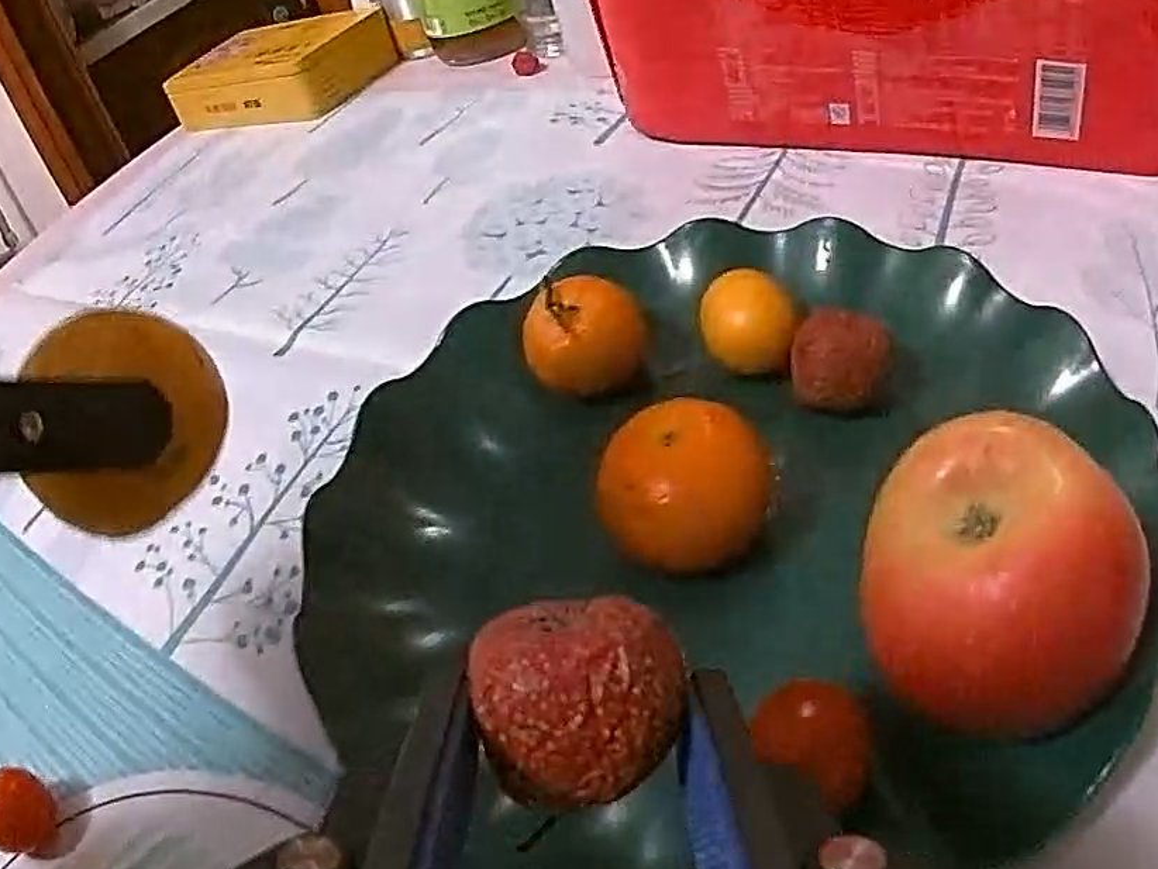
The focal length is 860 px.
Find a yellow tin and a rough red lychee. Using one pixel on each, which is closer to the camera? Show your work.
Yellow tin: pixel (285, 72), depth ≈ 53.3 cm
Rough red lychee: pixel (576, 699), depth ≈ 10.6 cm
Depths: 10.6 < 53.3
Answer: rough red lychee
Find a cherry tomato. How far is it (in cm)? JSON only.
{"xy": [809, 741], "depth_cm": 16.2}
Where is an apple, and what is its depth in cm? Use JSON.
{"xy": [1003, 572], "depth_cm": 14.9}
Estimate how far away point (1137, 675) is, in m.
0.158
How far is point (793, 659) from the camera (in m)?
0.204
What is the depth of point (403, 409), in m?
0.276
